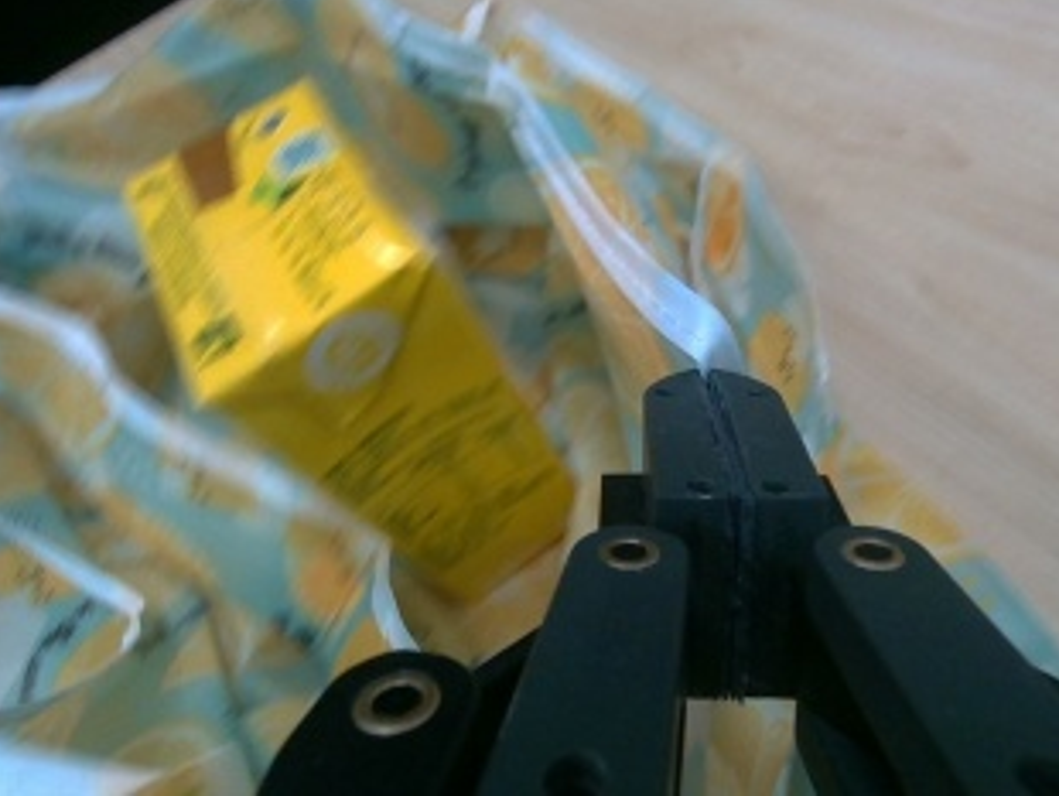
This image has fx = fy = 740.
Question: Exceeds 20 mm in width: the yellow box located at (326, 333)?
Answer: yes

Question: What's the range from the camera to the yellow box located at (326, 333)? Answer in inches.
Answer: 4.3 in

